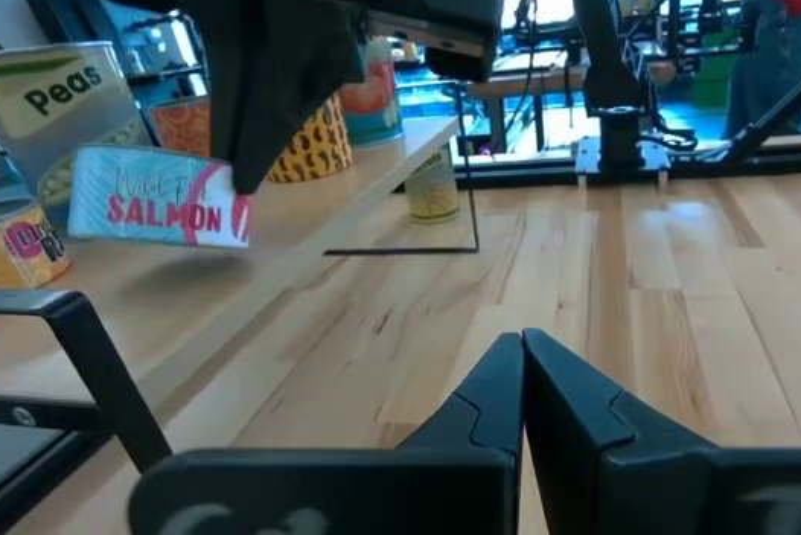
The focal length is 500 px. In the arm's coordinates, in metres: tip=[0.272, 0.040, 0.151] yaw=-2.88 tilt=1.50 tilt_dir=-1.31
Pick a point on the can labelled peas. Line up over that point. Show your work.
Can labelled peas: at (57, 98)
Going straight down, the gripper lands: below the image
Offset right in the image ≈ -0.213 m
Offset up in the image ≈ 0.166 m
Image right, in the arm's axes = (cos(yaw), sin(yaw)) = (cos(-2.88), sin(-2.88)) = (-0.966, -0.259)
Image up, in the arm's axes = (-sin(yaw), cos(yaw)) = (0.259, -0.966)
Move = offset right × image right + offset up × image up = -0.213 × (-0.966, -0.259) + 0.166 × (0.259, -0.966) = (0.249, -0.105) m
New position = tip + move = (0.272, 0.040) + (0.249, -0.105) = (0.521, -0.065) m
Length of the move = √(0.249² + (-0.105)²) = 0.270 m
Lined up already (within 0.02 m)? 0.270 ≥ 0.02, so no
